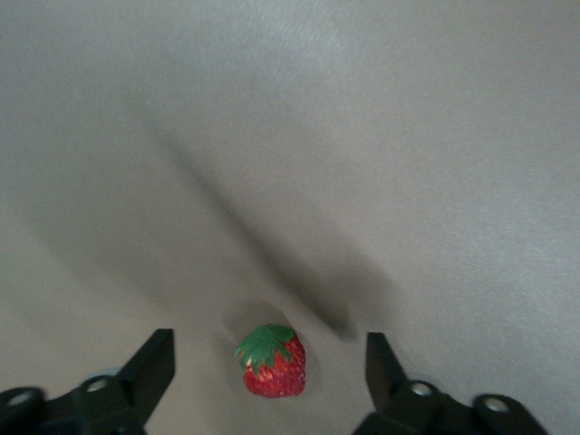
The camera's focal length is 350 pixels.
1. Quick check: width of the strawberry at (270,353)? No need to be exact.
roughly 3 centimeters
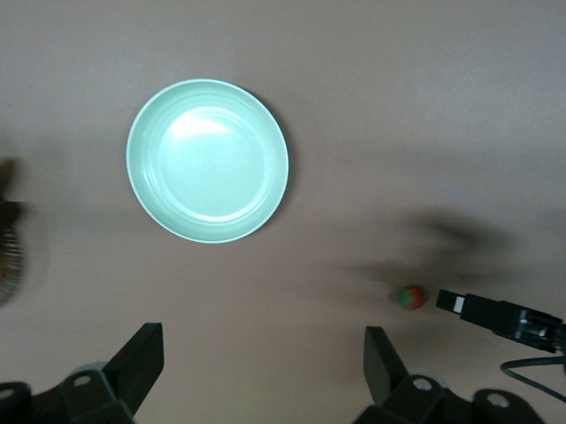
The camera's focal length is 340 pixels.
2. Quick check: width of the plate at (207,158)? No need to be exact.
roughly 20 centimeters
